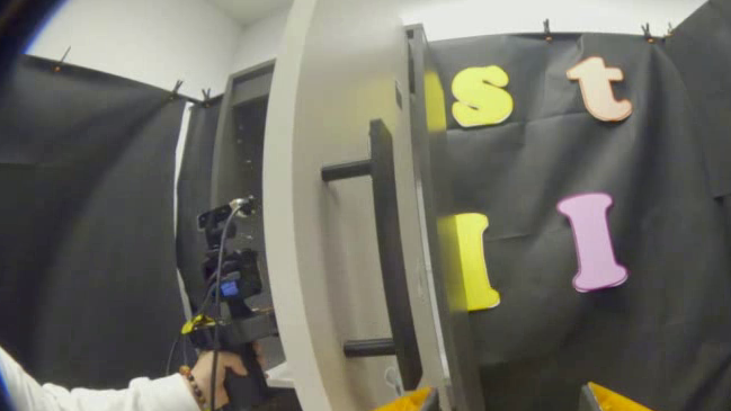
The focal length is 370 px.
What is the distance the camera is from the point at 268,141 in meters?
0.154

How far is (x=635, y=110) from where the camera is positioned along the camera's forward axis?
0.775 meters

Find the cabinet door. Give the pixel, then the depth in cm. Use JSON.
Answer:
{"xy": [335, 232], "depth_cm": 18.4}

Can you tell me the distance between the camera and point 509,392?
2.634ft

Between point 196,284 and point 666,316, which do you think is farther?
point 196,284

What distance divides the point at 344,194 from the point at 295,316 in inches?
3.53

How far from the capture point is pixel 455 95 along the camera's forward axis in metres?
1.024

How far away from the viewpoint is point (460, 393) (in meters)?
0.406

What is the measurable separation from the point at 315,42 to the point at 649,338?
1.008 meters

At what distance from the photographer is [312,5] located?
16.9 cm

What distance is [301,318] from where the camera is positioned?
13.6 cm

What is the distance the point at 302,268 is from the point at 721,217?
40.89 inches

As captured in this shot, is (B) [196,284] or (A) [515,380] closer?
(A) [515,380]

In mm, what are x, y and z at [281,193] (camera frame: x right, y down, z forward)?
(-35, -6, 147)

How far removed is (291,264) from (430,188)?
34.9 centimetres

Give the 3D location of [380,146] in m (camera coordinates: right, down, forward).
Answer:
(0.005, -0.030, 0.164)

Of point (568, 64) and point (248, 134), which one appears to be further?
point (568, 64)

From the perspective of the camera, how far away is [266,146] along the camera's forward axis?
0.153m
